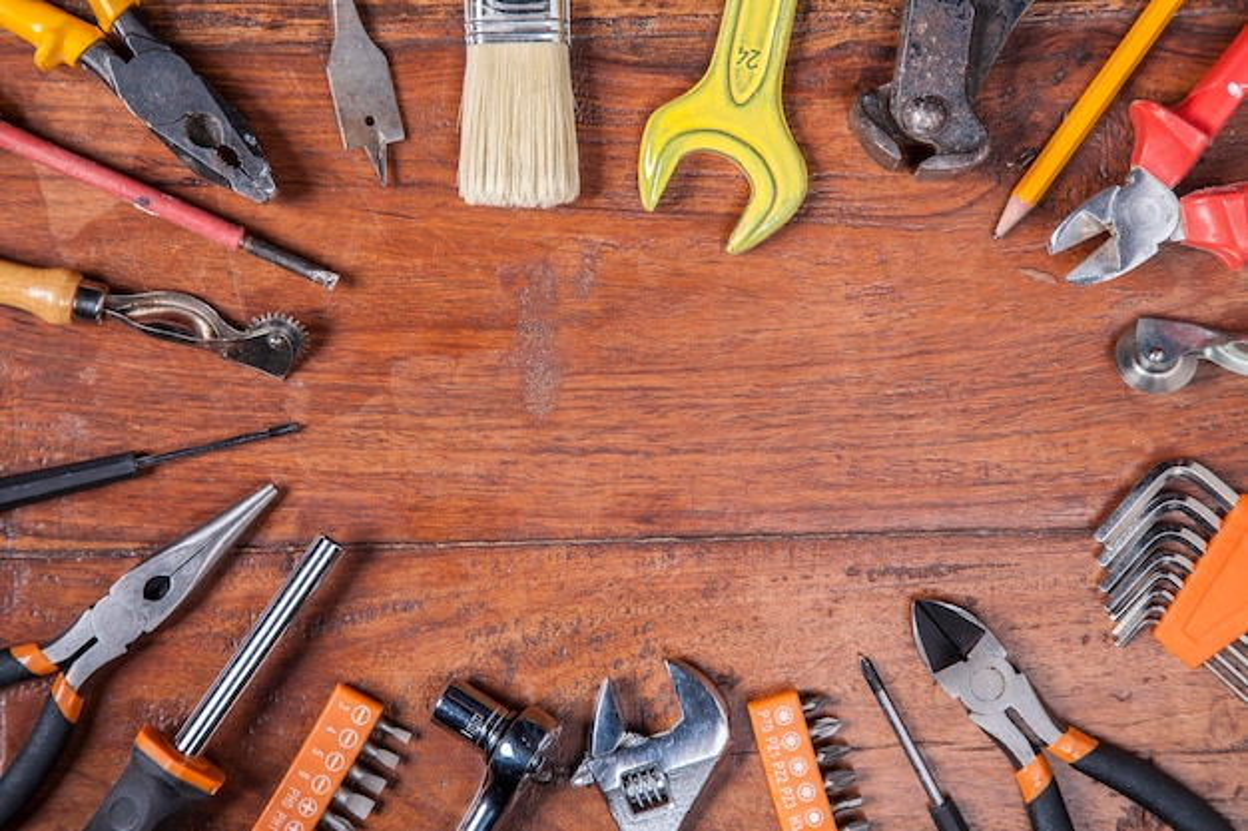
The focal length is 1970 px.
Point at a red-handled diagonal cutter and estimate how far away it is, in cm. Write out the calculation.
Position in the image: (1159, 178)
Edges: (1091, 283), (1247, 26)
Size in pixels = sqrt((1247 - 1091)^2 + (283 - 26)^2) = 301 px
Physical size ≈ 8.3 cm
Distance from the camera = focal length * physical size / size in pixels = 1970 * 8.3 / 301 = 54.3 cm
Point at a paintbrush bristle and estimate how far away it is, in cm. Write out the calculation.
Position in the image: (519, 126)
Edges: (517, 42), (519, 206)
Size in pixels = sqrt((519 - 517)^2 + (206 - 42)^2) = 164 px
Physical size ≈ 4.5 cm
Distance from the camera = focal length * physical size / size in pixels = 1970 * 4.5 / 164 = 54.1 cm
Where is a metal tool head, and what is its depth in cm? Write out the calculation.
Position in the image: (154, 590)
Edges: (58, 662), (276, 489)
Size in pixels = sqrt((276 - 58)^2 + (662 - 489)^2) = 278 px
Physical size ≈ 7.8 cm
Distance from the camera = focal length * physical size / size in pixels = 1970 * 7.8 / 278 = 55.3 cm
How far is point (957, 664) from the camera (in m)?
0.564
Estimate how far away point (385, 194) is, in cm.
56.4
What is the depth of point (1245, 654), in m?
0.563
